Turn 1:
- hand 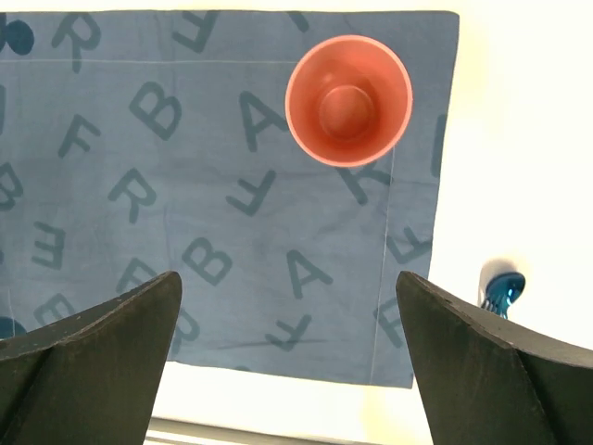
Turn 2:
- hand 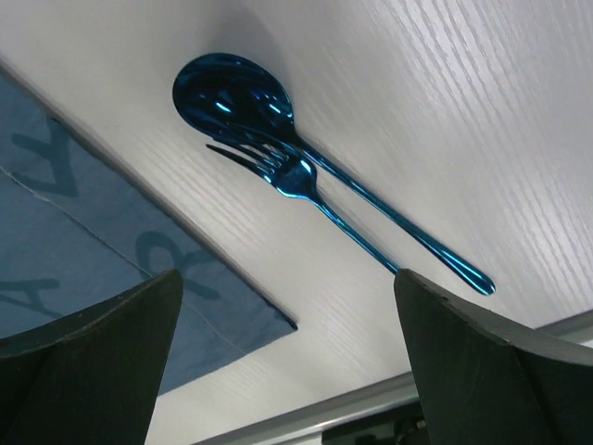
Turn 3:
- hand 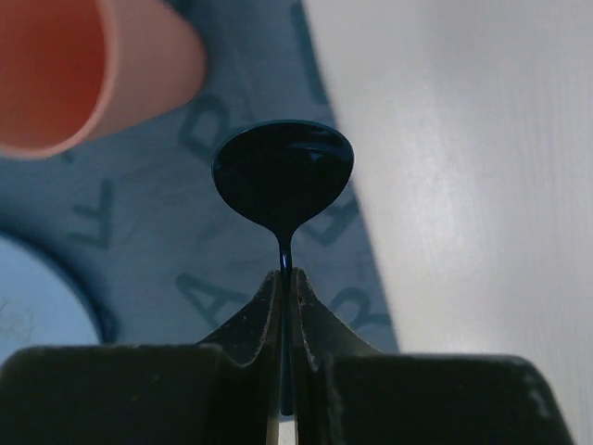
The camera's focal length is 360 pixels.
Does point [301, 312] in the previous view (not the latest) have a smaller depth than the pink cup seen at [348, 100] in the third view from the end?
yes

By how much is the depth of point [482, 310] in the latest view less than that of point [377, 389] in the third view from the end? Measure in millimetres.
167

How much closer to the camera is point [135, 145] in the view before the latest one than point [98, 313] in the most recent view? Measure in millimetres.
130

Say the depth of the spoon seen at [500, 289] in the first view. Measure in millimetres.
375

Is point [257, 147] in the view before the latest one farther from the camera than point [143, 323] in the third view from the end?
yes

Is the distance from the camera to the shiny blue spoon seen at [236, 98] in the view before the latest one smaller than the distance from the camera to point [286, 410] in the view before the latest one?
yes

